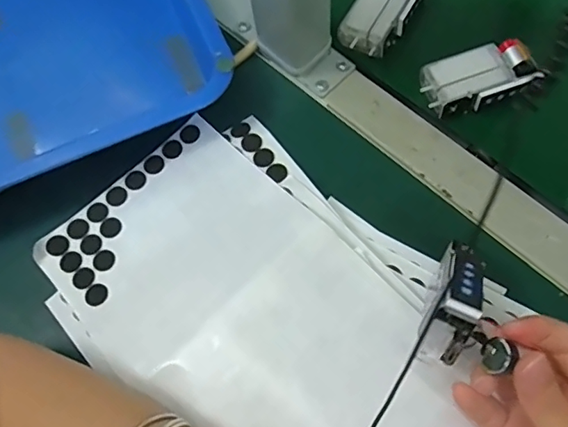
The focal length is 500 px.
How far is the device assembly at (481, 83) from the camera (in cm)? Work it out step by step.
Endpoints: (425, 97), (534, 60)
Actual size ≈ 8.5 cm
Size in the image = √((534 − 425)² + (97 − 60)²) = 115 px
Depth = focal length × actual size / size in the image = 500 × 8.5 / 115 = 37.0 cm
